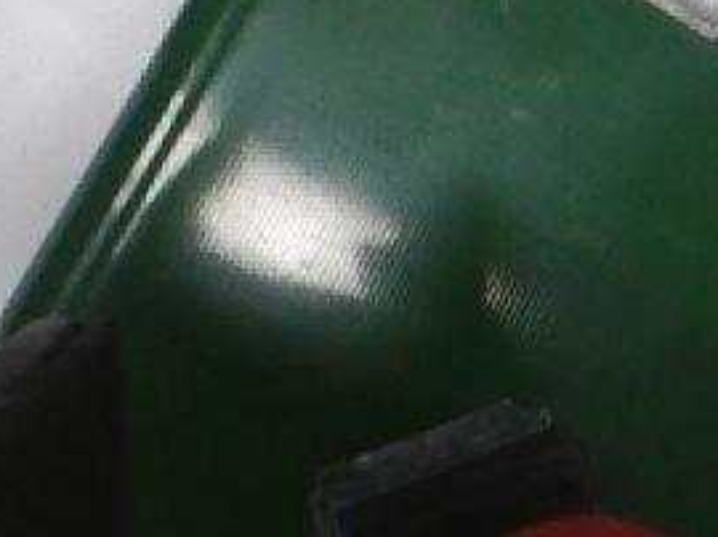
What is the distance between the camera and the green belt near (711,291) (centimeters)? Leave out the unit.
21.5

distance camera pixel (227,229)
[centimeters] Leave out the unit.
20.3

I'm wondering how far pixel (224,275) is from the green belt near (711,291). [centimeters] Leave out the unit.
8.0

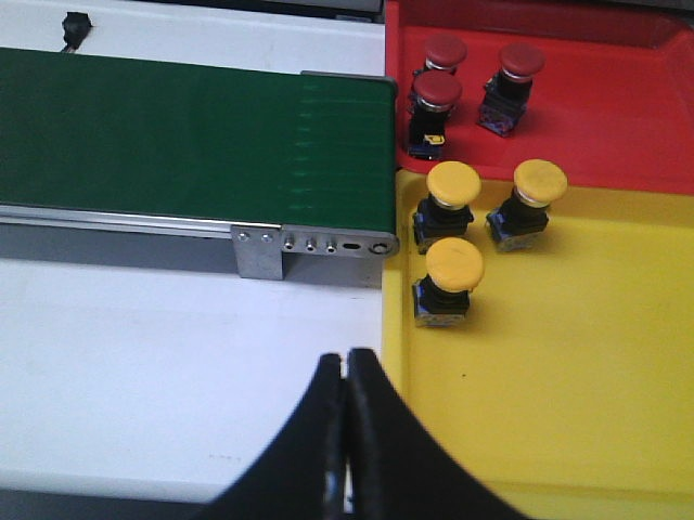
What is the distance between the camera and the red tray near (618,108) (centimeters)? Leave out the unit.
53.4

distance camera the yellow tray near (587,359)
[centimeters] Leave out the unit.
38.7

I'm wondering how far the yellow tray near (587,359) is from the red tray near (618,108). [centimeters] Leave out the unit.
28.1

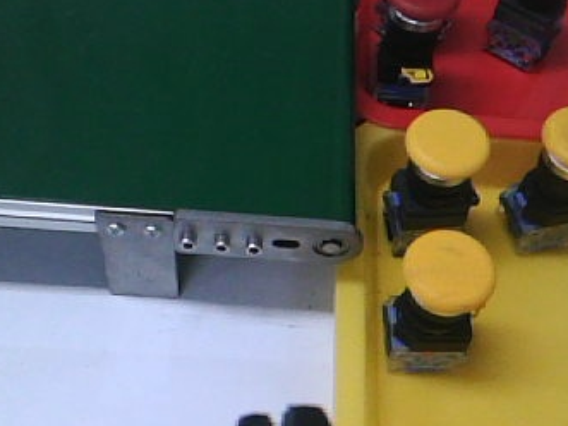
What is the distance between the camera and pixel (71,42) (centimeters)? Leave out the unit.
40.5

distance camera pixel (43,323)
[centimeters] Leave out the unit.
39.8

I'm wondering how far pixel (429,382) is from pixel (225,425). [centimeters] Leave out the unit.
9.7

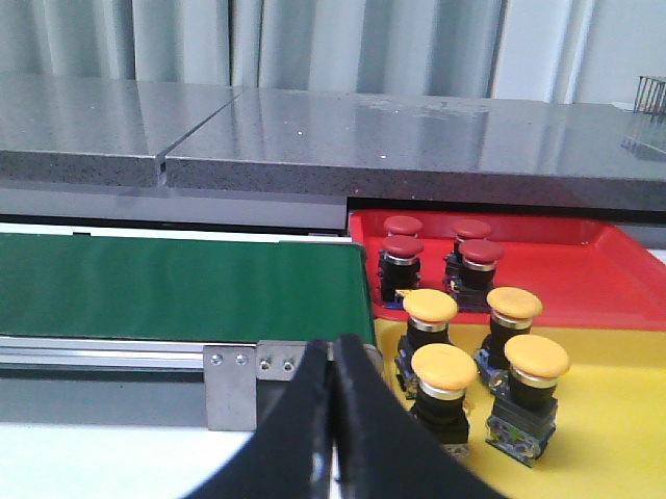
What is the distance between the camera and pixel (191,23) (centimeters)? Leave out the unit.
108.1

distance camera the yellow tray near (615,436)
[centimeters] Leave out the unit.
35.6

I'm wondering how far pixel (472,165) is from the yellow tray near (615,436). [centimeters] Leave out the unit.
35.7

